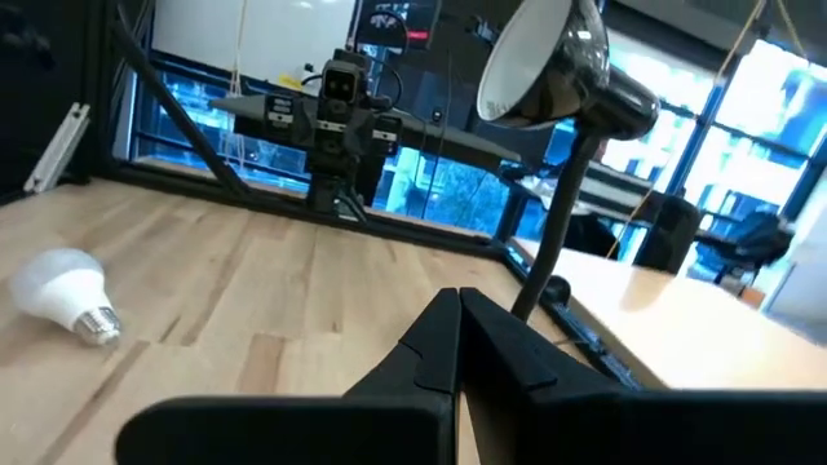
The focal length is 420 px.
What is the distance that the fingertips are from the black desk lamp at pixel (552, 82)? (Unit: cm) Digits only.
27
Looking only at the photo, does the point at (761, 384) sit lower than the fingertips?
yes
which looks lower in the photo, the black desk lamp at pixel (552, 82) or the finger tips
the finger tips
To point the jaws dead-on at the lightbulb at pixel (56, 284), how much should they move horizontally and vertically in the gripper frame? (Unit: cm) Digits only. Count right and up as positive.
-30, -9
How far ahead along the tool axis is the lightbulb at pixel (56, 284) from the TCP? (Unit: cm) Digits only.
19
